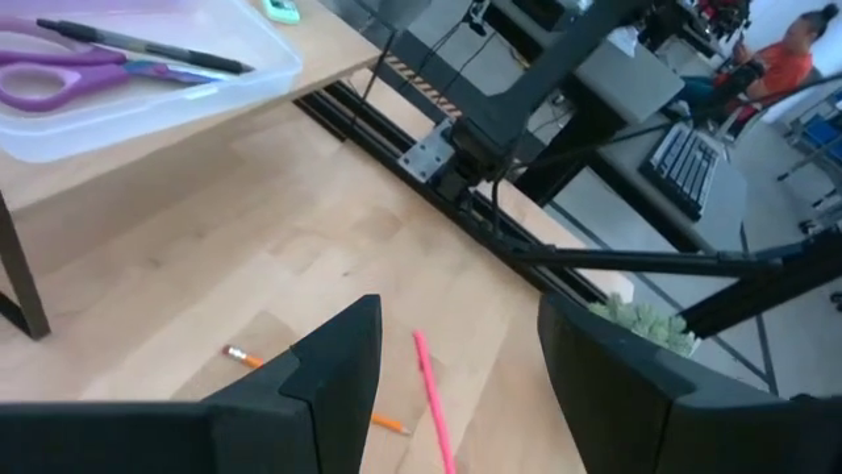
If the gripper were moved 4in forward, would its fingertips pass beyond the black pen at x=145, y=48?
No

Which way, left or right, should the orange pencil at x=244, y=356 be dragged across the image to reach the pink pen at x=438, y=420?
Right

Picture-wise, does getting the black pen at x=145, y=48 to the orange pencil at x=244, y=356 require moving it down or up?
Down

